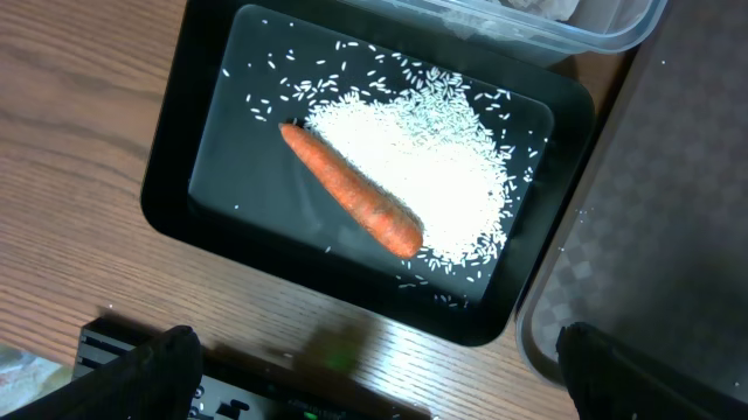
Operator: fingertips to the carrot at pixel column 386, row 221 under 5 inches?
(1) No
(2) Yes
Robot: (1) No
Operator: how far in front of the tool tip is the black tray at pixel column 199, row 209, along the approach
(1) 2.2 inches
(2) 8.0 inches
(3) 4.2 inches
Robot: (2) 8.0 inches
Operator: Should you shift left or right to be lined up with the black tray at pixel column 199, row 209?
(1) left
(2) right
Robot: (1) left
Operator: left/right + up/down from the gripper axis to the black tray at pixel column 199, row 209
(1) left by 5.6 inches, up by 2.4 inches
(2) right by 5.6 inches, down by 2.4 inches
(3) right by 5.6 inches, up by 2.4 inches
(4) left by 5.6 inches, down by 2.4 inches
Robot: (4) left by 5.6 inches, down by 2.4 inches
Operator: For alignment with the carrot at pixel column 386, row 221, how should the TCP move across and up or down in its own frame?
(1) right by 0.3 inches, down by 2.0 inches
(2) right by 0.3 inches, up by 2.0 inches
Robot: (1) right by 0.3 inches, down by 2.0 inches
